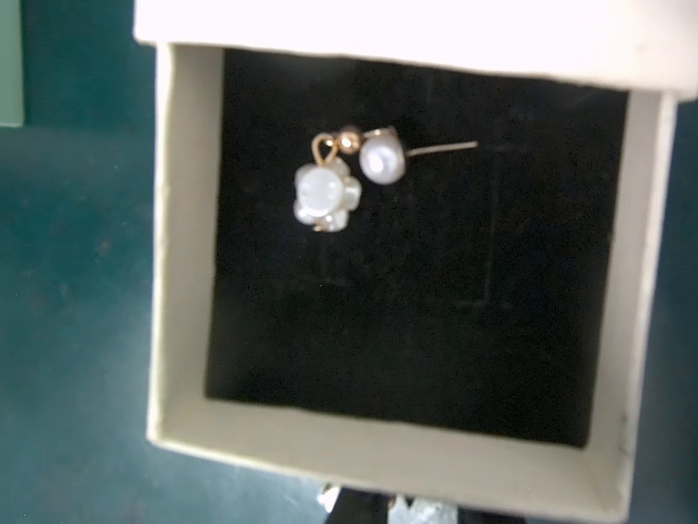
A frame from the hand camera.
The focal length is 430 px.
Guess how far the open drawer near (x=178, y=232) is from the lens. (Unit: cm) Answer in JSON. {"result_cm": 7.4}
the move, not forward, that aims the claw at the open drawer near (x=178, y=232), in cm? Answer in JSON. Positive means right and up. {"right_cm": -4.0, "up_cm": 5.2}
